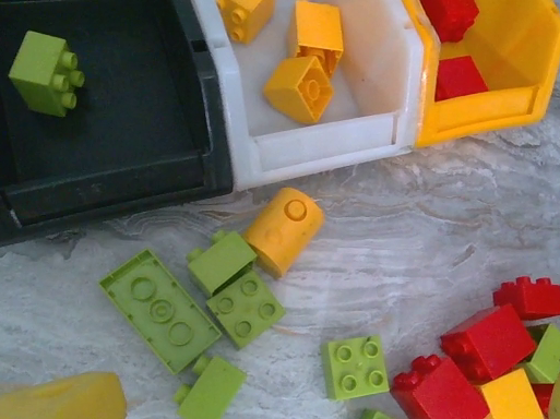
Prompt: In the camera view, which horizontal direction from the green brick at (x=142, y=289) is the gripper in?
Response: right

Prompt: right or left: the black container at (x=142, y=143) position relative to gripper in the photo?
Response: left

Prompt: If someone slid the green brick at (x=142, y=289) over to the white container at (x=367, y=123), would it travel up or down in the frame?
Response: up

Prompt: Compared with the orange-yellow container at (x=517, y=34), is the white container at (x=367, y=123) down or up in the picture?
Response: down

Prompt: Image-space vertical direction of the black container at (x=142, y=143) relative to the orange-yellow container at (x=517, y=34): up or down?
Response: down

